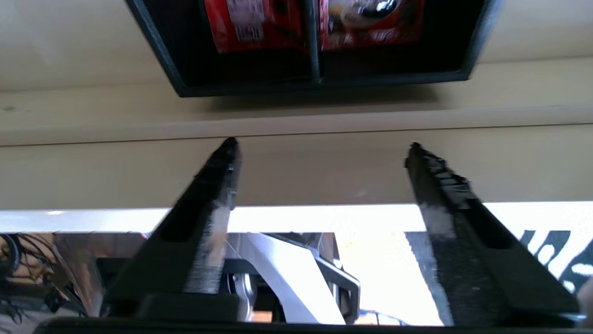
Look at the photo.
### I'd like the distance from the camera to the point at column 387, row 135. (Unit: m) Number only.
0.169

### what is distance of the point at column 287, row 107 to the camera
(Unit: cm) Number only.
17.9

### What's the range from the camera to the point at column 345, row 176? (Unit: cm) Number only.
15.2

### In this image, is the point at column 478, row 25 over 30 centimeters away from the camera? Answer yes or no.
no

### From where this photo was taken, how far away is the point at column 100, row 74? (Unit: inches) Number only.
9.1

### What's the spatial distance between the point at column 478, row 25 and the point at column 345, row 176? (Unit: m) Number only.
0.100

